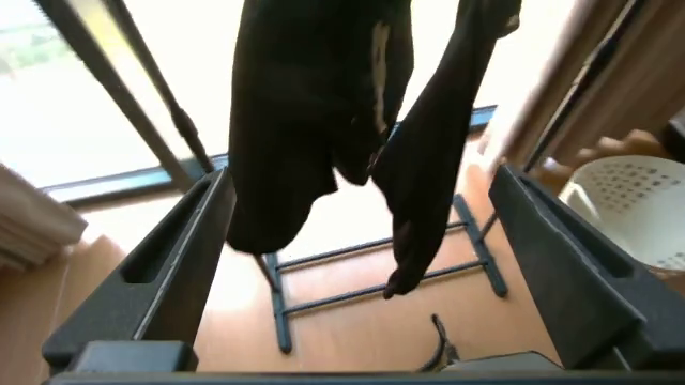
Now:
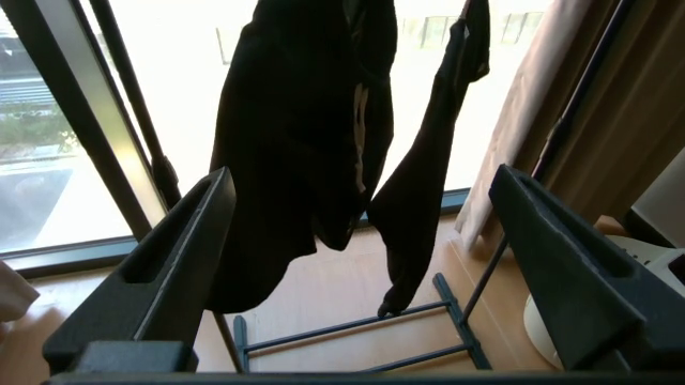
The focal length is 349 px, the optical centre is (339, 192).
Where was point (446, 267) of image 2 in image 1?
[467, 189]
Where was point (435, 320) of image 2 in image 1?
[451, 238]
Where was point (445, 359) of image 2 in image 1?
[461, 274]
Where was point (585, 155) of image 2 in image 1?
[628, 69]
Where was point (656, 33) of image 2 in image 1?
out of view
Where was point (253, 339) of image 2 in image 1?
[283, 258]
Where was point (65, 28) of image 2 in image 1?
out of view
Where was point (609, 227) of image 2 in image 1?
[643, 142]
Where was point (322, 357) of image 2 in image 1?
[347, 273]
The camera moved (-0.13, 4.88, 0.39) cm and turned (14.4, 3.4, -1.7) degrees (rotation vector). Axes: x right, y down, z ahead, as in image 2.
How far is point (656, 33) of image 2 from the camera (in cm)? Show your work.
Same point in image 1: out of view, so can't triangulate
Depth by eye ≈ 84.6 cm
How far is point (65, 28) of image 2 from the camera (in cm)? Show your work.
Same point in image 1: out of view, so can't triangulate
Depth by eye ≈ 70.9 cm
